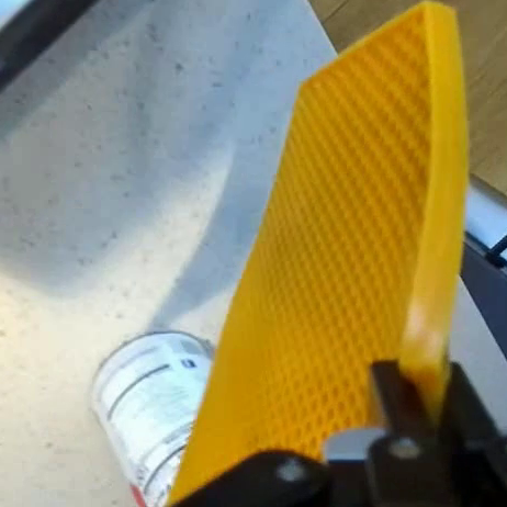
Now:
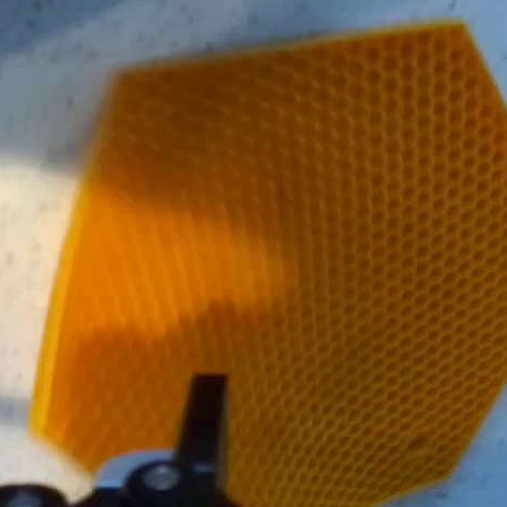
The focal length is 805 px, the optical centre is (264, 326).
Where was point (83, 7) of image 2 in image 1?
[37, 96]
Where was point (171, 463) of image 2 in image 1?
on the gripper
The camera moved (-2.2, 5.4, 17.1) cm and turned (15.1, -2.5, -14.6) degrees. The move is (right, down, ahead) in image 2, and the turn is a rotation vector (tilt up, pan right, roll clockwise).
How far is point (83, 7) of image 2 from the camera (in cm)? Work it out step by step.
Same point in image 1: (37, 96)
Lens distortion: small
Without the rotation = (37, 96) rotated by (-15.1, 2.5, 14.6) degrees = (119, 271)
Shift in y = 271 − 7 = 264 px
Pixels from centre = 271 − 326 = -55 px
Depth = (focal length × move down − pixels from centre × move ahead) ÷ shift = (805 × 5.4 − (-55) × 17.1) ÷ 264 = (4347 − (-940.5)) ÷ 264 = 5287.5 ÷ 264 = 20.0 cm
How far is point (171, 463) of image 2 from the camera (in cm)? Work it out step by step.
Same point in image 1: it moves with the camera, so can't triangulate
Depth ≈ 12.3 cm
